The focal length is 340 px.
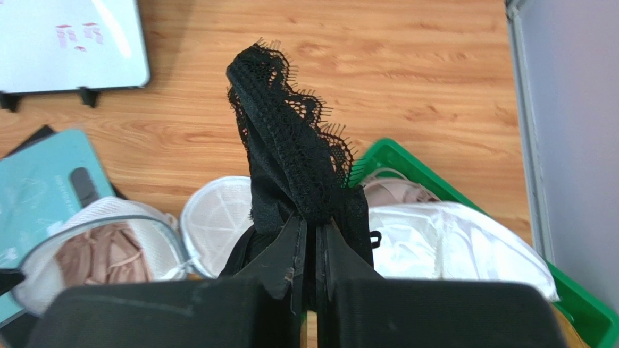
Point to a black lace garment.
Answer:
[286, 139]

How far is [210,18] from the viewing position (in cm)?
66.4

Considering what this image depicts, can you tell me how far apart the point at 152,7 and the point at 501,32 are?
667mm

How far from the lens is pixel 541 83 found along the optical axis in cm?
56.5

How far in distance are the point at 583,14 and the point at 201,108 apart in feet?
1.973

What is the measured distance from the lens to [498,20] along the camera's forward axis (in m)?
0.627

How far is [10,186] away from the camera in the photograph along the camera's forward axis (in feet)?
1.833

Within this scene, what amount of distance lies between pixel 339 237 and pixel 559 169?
55.4 centimetres

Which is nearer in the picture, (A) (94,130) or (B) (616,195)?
(B) (616,195)

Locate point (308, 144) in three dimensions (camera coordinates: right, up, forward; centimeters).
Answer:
(0.0, 1.2, 13.9)

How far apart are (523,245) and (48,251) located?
0.559 metres

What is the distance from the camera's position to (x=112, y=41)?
22.20 inches

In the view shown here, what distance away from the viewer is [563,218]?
506 millimetres

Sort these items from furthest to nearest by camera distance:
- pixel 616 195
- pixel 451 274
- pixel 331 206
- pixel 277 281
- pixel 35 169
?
pixel 35 169, pixel 616 195, pixel 451 274, pixel 331 206, pixel 277 281

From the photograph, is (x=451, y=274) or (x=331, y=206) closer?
(x=331, y=206)

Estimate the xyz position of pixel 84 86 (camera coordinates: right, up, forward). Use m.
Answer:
(-0.383, 0.149, 0.586)

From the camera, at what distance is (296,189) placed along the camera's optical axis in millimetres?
133

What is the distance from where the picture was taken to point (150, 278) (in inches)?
17.08
